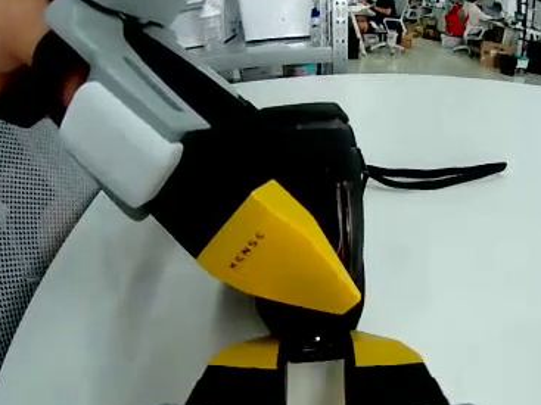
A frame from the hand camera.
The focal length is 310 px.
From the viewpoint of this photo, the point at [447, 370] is 10.5cm away.
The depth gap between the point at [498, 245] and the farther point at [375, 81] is 26.9cm.
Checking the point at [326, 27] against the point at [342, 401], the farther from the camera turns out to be the point at [326, 27].
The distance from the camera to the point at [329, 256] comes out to 8.1cm.
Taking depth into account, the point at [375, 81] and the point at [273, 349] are 42.7cm apart.
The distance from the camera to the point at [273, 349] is 9.4cm.
